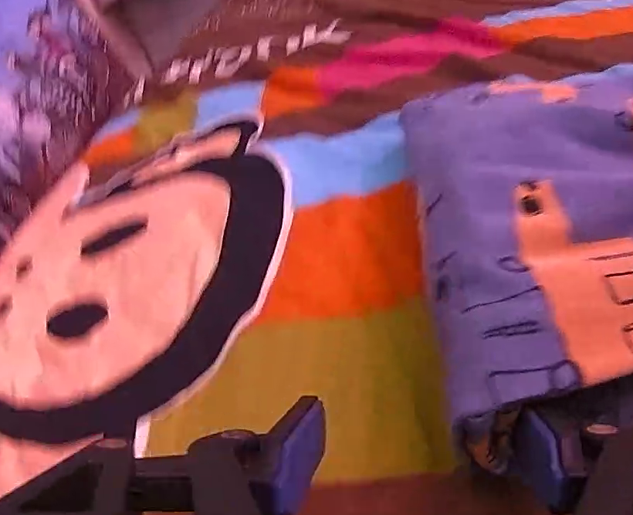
Please report the distance between the lens and the spot at [628, 341]. Measure in inches. Leave out the unit. -> 5.1
Give the depth of the spot at [280, 188] relative to the camera. Measure in inches. Leave out the unit. -> 12.6
how far apart the spot at [301, 379] and the spot at [543, 127]
Measure in inches. Leave out the unit. -> 5.0
Depth comparison between the spot at [543, 127] and the spot at [126, 477]: which is farther? -> spot at [543, 127]
The spot at [135, 370] closer than the spot at [479, 196]? -> no
How far away does the spot at [301, 379] sit from the point where this was shot (inches)? Leave out the unit. -> 7.9
What's the 3D distance the spot at [628, 341] to the spot at [135, 370] (inches)? Leave out the unit. -> 7.6
